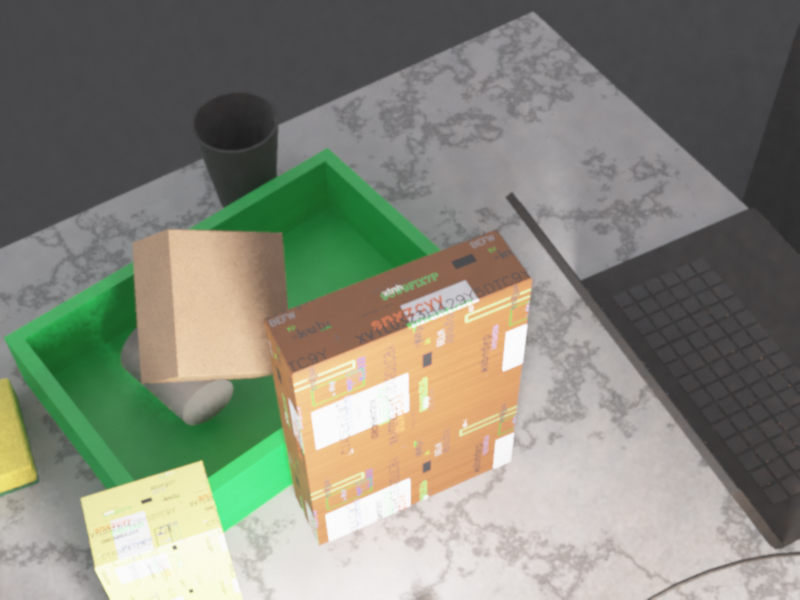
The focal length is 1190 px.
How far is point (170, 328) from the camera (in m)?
1.01
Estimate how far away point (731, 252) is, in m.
1.24
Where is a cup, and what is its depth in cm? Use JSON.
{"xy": [237, 131], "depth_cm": 128.8}
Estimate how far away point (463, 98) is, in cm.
140.3
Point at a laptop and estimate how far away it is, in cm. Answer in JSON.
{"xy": [716, 351], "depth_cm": 116.5}
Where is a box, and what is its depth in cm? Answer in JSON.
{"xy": [160, 539], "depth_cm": 88.7}
